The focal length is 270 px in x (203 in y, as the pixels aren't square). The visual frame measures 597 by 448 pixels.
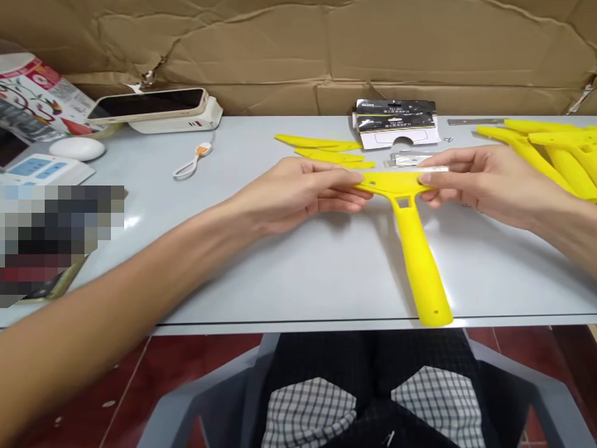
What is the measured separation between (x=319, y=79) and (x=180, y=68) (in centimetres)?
19.5

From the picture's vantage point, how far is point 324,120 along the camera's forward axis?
1.293 ft

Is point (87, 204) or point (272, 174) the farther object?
point (87, 204)

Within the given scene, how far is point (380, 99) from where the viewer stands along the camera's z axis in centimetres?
36.4

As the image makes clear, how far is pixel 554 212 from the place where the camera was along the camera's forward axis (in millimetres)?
162

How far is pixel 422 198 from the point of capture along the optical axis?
237mm

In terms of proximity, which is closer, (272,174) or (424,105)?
(272,174)

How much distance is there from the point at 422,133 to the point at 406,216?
194 millimetres

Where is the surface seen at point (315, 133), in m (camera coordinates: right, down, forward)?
(0.026, -0.176, 0.381)

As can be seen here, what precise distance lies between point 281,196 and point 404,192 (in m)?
0.112

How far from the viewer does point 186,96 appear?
451mm

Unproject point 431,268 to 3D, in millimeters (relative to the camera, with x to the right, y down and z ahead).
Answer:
(113, 52, 214)

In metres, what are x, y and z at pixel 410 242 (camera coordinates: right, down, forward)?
(0.100, 0.023, 0.226)

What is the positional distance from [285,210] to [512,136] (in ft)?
1.098

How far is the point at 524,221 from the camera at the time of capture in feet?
0.619

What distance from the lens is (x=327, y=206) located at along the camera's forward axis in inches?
10.67

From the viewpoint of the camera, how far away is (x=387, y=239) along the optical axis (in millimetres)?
274

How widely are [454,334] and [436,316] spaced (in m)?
0.321

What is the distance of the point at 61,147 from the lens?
0.432 m

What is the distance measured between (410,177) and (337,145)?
0.533 feet
